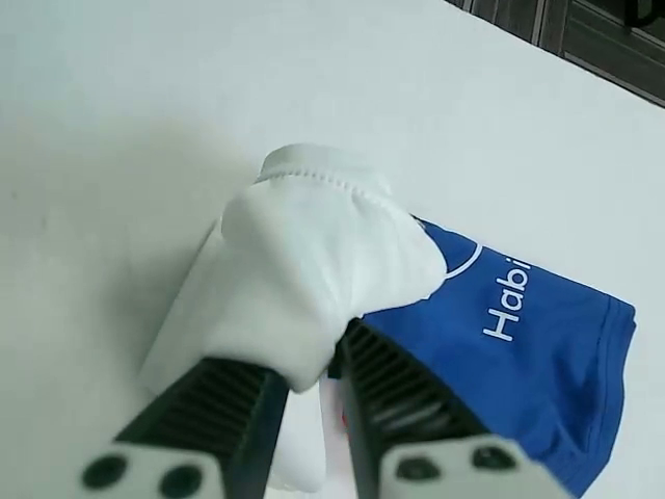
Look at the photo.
How far into the scene is the point at (482, 59), counting from the camera? No need to be exact.
39 centimeters
Tell me the distance from the viewpoint to the point at (83, 387). No need to be exact.
26 centimeters
From where the camera is, is the point at (451, 111) the more distant one compared to the point at (127, 109)? Return a boolean.
true
How far are the point at (451, 111) and the point at (83, 387) from each other? No need to be exact.
31 centimeters
Could you estimate how far the point at (101, 153) is from the camera? No need to be exact.
29 centimeters
Distance, the point at (101, 153) to the point at (510, 424)? No need to be exact.
30 centimeters
